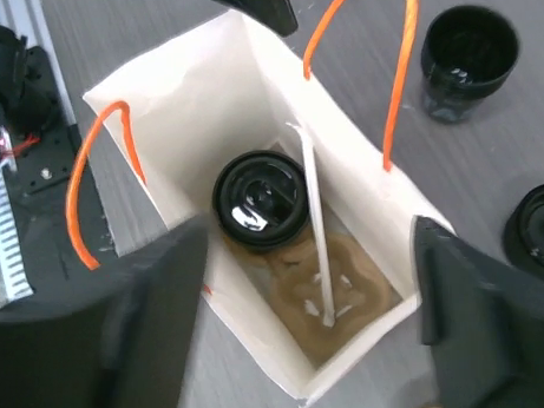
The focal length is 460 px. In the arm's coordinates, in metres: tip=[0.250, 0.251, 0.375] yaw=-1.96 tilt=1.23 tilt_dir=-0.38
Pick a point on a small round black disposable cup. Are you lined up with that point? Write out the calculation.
Small round black disposable cup: pixel (471, 47)
Where the gripper would land if it went straight down: (330, 302)
Offset right in the image: about 0.153 m
Offset up in the image: about 0.259 m
Image right, in the arm's axes = (cos(yaw), sin(yaw)) = (cos(-1.96), sin(-1.96)) = (-0.379, -0.925)
Image up, in the arm's axes = (-sin(yaw), cos(yaw)) = (0.925, -0.379)
Move = offset right * image right + offset up * image up = 0.153 * (-0.379, -0.925) + 0.259 * (0.925, -0.379) = (0.182, -0.240) m
Target = tip + move = (0.250, 0.251) + (0.182, -0.240) = (0.432, 0.011) m
Length of the move = sqrt(0.182^2 + (-0.240)^2) = 0.301 m
Lined up (within 0.02 m)? 0.301 >= 0.02, so no
